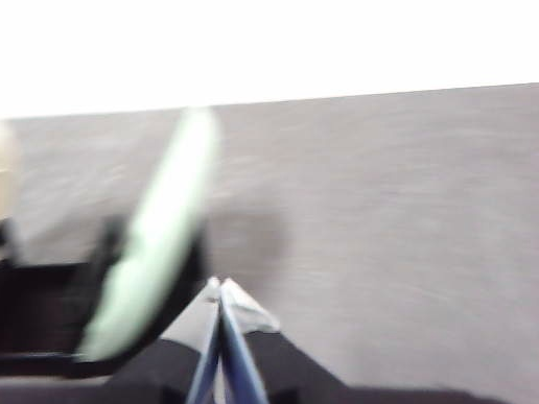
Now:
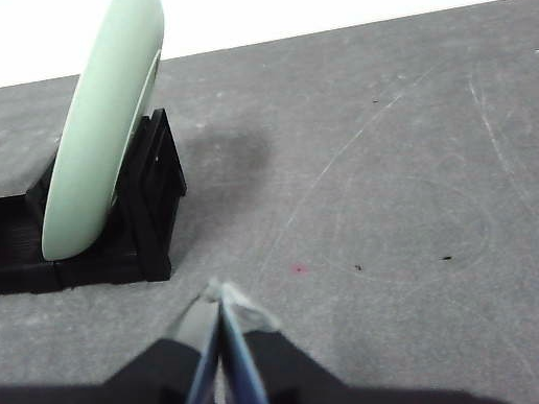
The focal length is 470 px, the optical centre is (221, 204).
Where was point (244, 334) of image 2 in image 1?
on the gripper
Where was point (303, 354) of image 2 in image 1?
on the gripper
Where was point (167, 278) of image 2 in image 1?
hidden
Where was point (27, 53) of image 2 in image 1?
[52, 89]
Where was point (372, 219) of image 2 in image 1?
[385, 334]
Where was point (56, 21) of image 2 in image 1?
[84, 62]
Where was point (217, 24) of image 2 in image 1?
[240, 80]
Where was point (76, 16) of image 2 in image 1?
[104, 59]
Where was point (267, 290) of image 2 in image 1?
hidden
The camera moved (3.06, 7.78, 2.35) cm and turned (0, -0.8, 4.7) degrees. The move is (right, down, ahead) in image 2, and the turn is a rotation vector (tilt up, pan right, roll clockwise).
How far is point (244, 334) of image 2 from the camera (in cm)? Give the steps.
Match in image 1: it moves with the camera, so can't triangulate
Depth by eye ≈ 9.8 cm
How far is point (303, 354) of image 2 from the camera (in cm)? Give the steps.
Match in image 1: it moves with the camera, so can't triangulate
Depth by eye ≈ 9.2 cm
